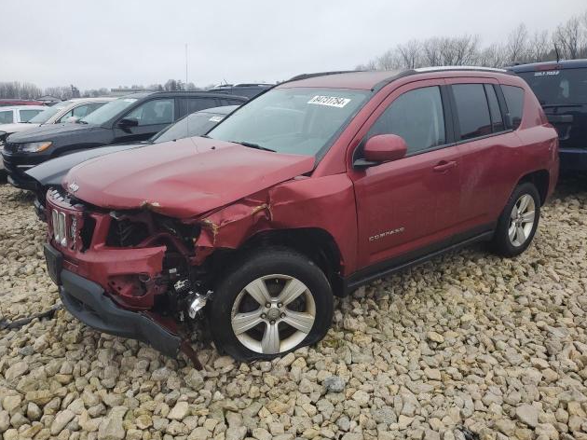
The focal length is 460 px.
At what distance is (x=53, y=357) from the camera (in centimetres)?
303

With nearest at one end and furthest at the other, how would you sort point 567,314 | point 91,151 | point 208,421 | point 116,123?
point 208,421
point 567,314
point 91,151
point 116,123

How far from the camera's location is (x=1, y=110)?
12.1 m

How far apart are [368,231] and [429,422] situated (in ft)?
4.00

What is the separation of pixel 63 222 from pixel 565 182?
23.9ft

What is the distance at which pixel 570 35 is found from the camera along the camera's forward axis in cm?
5176

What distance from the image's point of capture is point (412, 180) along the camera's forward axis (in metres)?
3.27

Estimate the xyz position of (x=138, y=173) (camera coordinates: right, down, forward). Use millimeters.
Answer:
(-937, -279, 2780)

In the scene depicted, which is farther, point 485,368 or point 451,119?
point 451,119

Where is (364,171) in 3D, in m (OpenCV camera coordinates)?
(0.47, -0.32, 3.03)

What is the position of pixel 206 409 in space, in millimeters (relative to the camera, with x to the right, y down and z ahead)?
(-495, 1077, 2609)

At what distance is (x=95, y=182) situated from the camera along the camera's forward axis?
9.13 ft

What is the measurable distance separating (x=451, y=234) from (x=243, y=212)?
1.97 m

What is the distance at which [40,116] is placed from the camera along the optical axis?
9.85 meters

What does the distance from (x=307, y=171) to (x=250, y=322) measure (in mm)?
1001

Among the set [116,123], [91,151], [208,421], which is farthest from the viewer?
[116,123]

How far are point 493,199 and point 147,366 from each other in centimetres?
310

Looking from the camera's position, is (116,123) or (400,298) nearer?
(400,298)

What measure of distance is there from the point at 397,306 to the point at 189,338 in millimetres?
1633

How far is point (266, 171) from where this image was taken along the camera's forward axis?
2.75 m

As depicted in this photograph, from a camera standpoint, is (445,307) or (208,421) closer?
(208,421)

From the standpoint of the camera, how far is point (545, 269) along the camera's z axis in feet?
14.2

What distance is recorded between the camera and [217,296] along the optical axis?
8.79 feet
